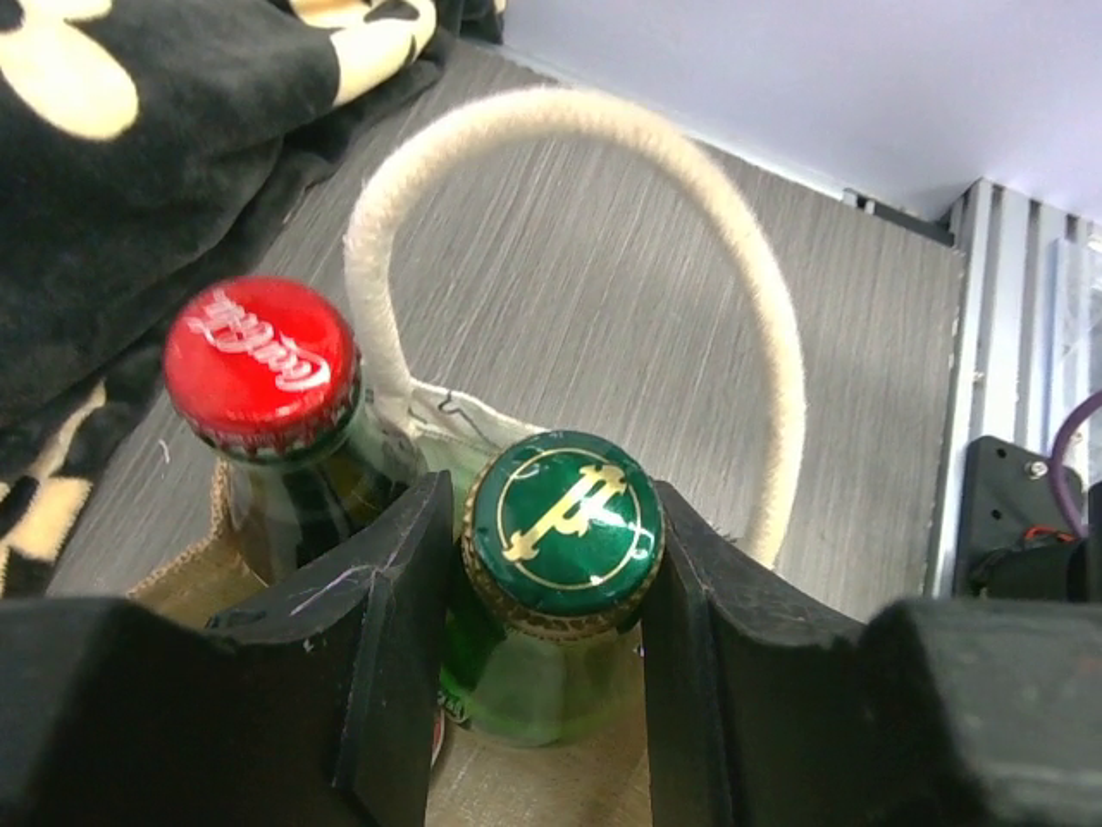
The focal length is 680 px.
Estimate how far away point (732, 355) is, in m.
0.40
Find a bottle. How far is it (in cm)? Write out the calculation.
Location: (262, 357)
Edges: (215, 449), (358, 374)
Apparent span = √((358 − 215)² + (449 − 374)²) = 161 px
Real span ≈ 2.3 cm
Depth = focal length × real span ÷ apparent span = 680 × 2.3 ÷ 161 = 9.7 cm
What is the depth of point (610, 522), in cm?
10.1
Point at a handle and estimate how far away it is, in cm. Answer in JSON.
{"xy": [491, 121], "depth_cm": 13.3}
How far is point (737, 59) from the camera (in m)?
0.47
